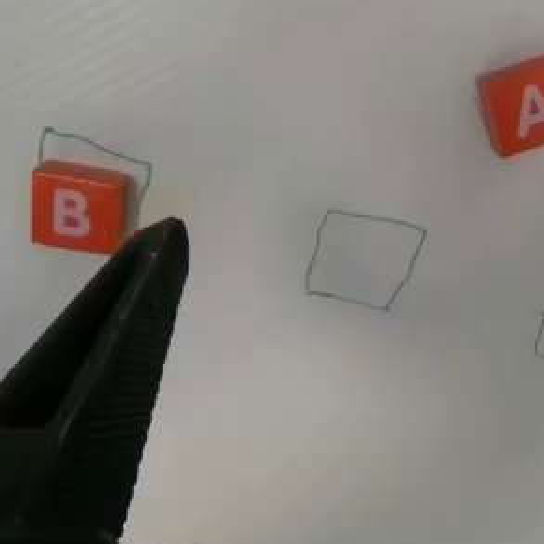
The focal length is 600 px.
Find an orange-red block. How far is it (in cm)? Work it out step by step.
Location: (80, 192)
Edges: (32, 200), (126, 213)
Size in pixels = √((126 - 32)² + (213 - 200)²) = 95 px
Real size ≈ 3.2 cm
Depth = focal length · real size / size in pixels = 600 · 3.2 / 95 = 20.2 cm
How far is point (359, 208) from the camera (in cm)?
23.9
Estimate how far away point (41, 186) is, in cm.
21.2
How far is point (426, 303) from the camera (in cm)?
26.0
